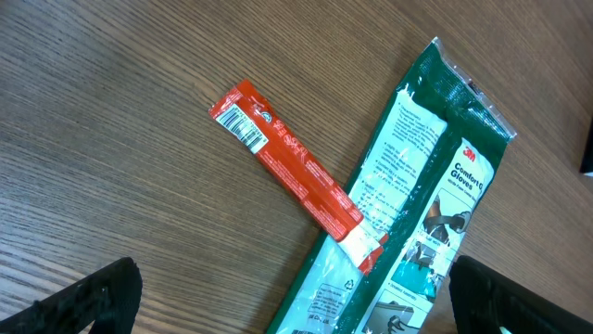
Prompt: What depth does the camera see the red sachet at?
Response: 7.9in

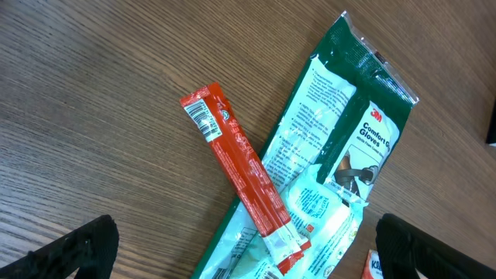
Prompt: What depth does the camera see the red sachet at?
Response: 7.5in

